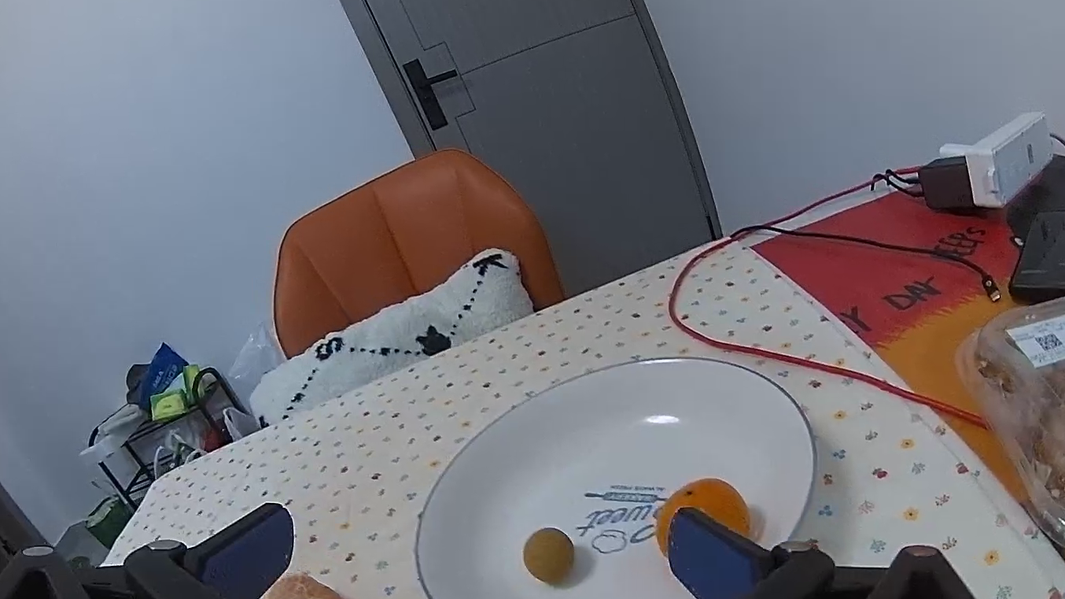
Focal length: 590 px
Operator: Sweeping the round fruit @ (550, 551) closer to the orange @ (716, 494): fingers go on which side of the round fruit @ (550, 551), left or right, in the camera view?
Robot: Left
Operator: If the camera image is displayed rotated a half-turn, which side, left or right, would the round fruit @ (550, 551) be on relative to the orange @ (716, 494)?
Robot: Right
